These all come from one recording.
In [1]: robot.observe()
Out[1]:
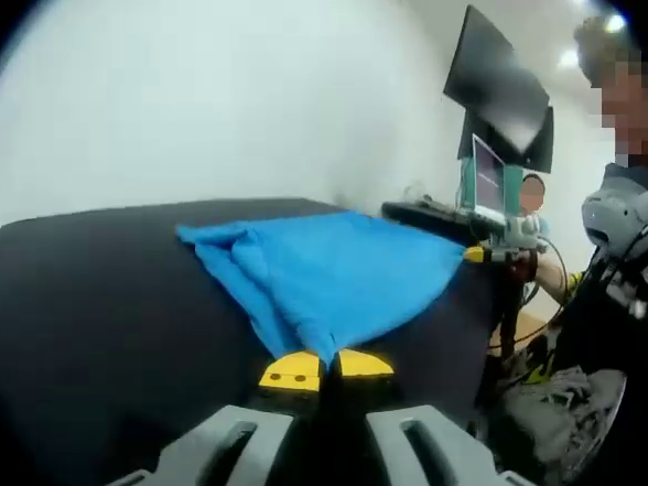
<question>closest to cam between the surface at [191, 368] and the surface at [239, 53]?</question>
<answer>the surface at [191, 368]</answer>
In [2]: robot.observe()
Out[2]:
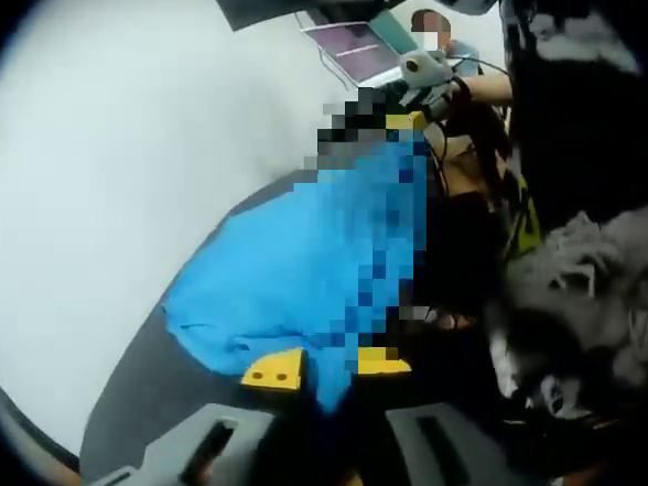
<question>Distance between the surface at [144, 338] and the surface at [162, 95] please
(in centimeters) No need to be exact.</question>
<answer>87 centimeters</answer>
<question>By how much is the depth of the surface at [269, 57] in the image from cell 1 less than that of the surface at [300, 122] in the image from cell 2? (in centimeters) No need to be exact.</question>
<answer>69 centimeters</answer>
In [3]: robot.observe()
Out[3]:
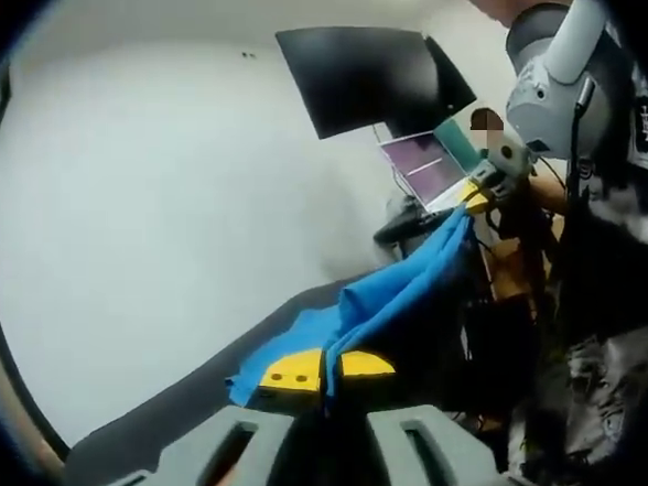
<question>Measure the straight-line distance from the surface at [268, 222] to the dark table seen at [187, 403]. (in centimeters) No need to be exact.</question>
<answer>78 centimeters</answer>
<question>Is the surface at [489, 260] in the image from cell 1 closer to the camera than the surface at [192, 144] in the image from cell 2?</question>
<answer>yes</answer>
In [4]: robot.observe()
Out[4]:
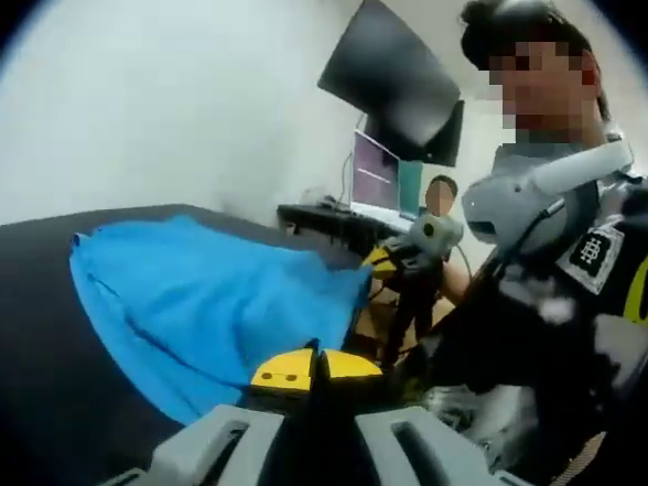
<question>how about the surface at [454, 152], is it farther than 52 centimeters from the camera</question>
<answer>yes</answer>
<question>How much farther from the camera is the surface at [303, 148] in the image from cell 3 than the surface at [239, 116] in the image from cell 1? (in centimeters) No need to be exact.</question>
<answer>70 centimeters</answer>
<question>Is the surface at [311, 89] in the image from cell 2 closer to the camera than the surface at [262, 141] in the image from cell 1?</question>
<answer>no</answer>
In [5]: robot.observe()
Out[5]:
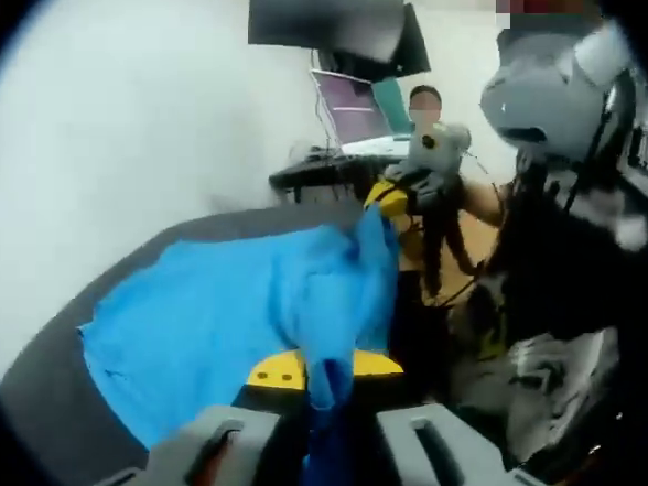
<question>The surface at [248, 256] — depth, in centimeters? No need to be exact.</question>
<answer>32 centimeters</answer>
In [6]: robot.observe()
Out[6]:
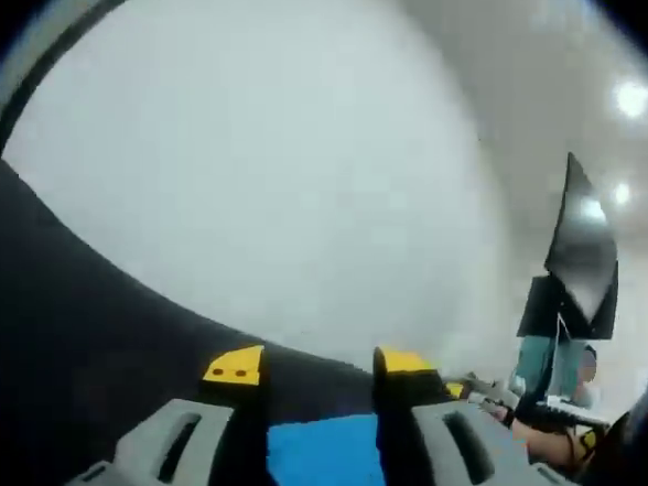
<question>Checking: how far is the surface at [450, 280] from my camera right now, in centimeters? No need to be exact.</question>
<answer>104 centimeters</answer>
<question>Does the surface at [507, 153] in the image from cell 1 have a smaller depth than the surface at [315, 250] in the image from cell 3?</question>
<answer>yes</answer>
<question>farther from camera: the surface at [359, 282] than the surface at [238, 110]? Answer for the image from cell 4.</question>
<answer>no</answer>
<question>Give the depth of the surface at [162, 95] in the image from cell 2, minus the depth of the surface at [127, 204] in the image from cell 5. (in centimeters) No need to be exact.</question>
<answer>9 centimeters</answer>
